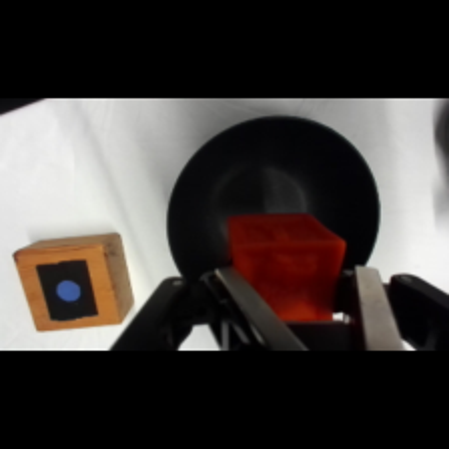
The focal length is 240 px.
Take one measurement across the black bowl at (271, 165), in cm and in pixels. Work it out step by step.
Real size ≈ 16.6 cm
Opposite edges: (170, 203), (376, 187)
Size in pixels = √((376 − 170)² + (203 − 187)²) = 207 px
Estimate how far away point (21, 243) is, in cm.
26.5
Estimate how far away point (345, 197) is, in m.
0.221
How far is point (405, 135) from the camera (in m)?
0.247
